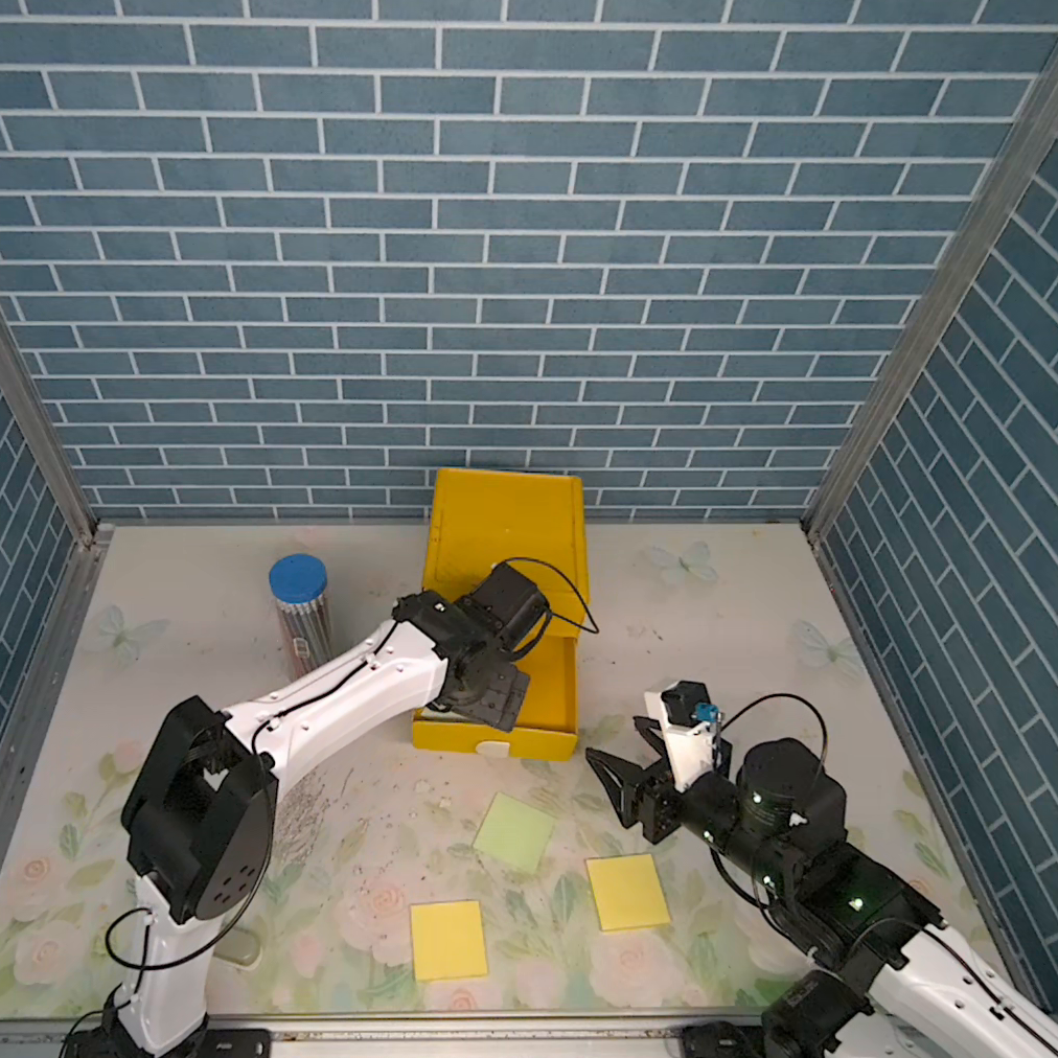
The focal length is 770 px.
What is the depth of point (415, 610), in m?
0.642
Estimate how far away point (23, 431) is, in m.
1.096
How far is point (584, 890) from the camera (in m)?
0.870
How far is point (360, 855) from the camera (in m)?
0.897
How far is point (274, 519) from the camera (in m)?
1.280
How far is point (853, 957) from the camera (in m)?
0.546
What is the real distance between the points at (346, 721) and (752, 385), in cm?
83.3
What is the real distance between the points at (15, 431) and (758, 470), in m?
1.102
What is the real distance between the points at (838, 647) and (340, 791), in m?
0.731
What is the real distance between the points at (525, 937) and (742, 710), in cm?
38.4
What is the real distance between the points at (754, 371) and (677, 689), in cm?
60.4
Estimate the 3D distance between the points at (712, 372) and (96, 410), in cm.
87.2
